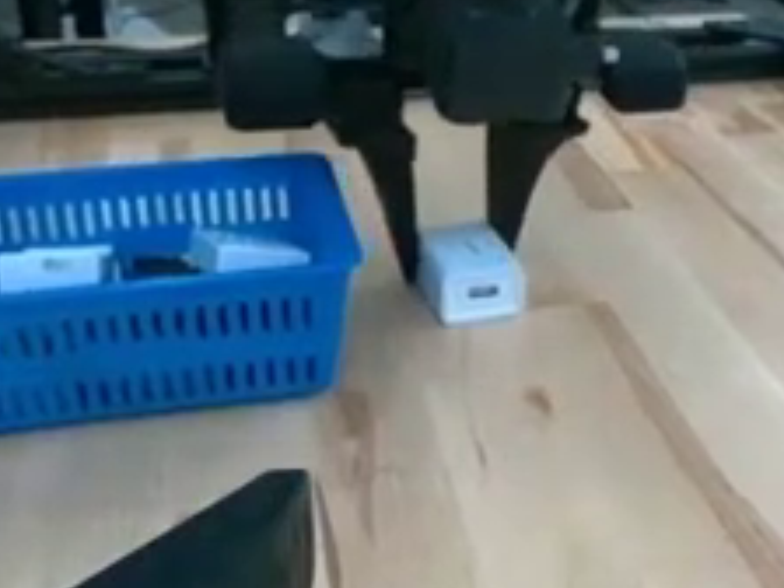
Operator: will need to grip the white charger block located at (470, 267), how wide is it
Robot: 4.2 cm
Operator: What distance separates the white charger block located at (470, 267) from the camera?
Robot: 46.5 cm
